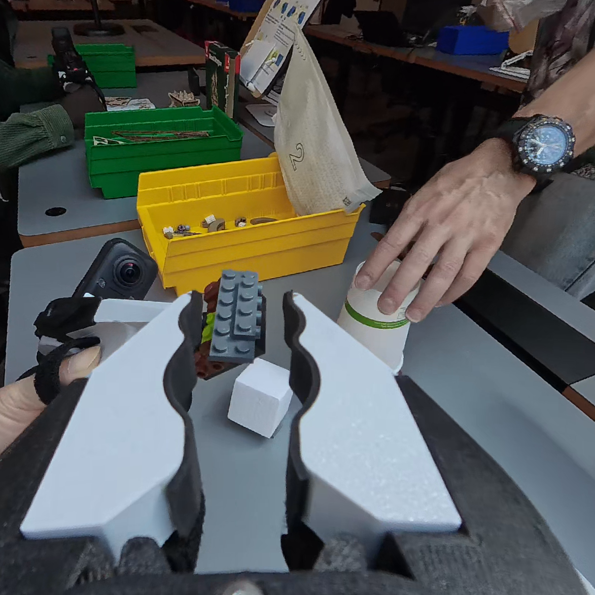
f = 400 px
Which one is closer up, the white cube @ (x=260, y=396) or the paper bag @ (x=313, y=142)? The white cube
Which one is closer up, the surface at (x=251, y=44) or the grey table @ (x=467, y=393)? The grey table @ (x=467, y=393)
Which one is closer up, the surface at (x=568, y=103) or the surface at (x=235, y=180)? The surface at (x=568, y=103)
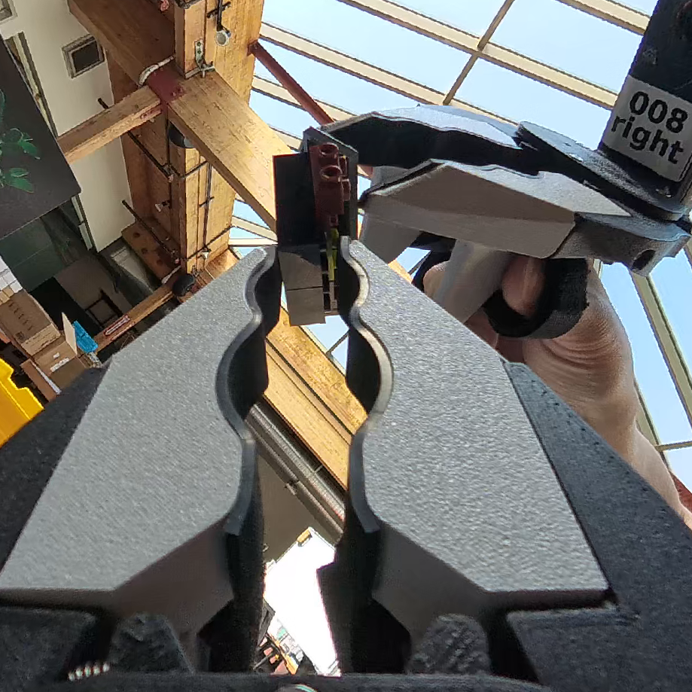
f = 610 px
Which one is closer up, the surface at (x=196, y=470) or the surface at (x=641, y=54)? The surface at (x=196, y=470)
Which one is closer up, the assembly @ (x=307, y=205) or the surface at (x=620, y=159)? The assembly @ (x=307, y=205)
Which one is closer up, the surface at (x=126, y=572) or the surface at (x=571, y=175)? The surface at (x=126, y=572)
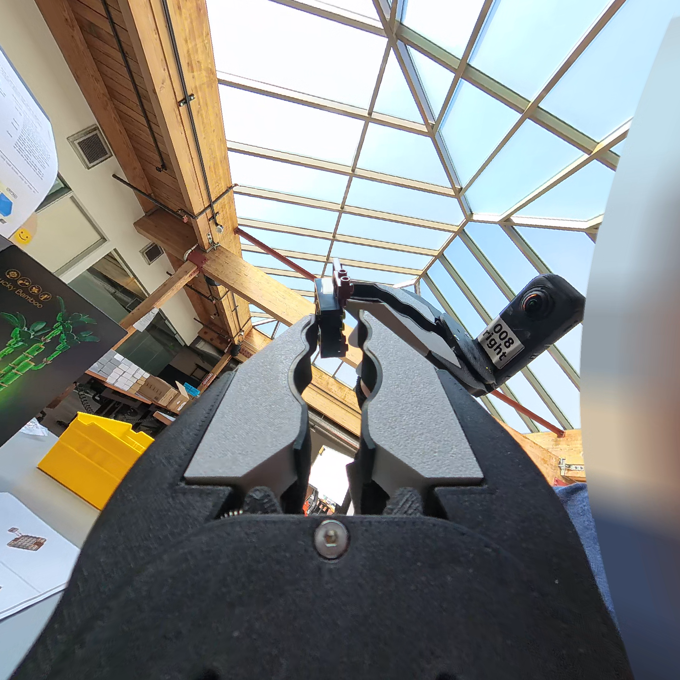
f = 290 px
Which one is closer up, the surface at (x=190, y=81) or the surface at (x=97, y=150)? The surface at (x=190, y=81)
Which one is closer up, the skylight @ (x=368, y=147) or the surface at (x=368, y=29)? The surface at (x=368, y=29)
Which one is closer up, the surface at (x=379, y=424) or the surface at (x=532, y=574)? The surface at (x=532, y=574)
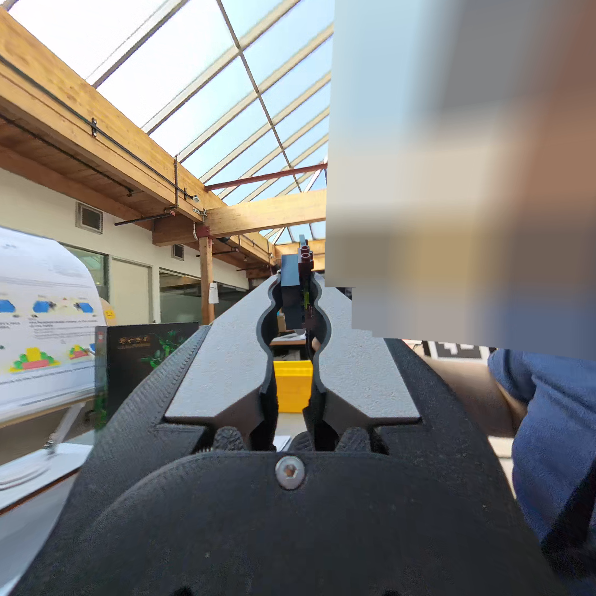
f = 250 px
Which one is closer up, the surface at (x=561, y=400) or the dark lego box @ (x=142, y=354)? The surface at (x=561, y=400)
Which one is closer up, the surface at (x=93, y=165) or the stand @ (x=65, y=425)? The stand @ (x=65, y=425)
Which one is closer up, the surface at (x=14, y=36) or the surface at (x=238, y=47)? The surface at (x=14, y=36)
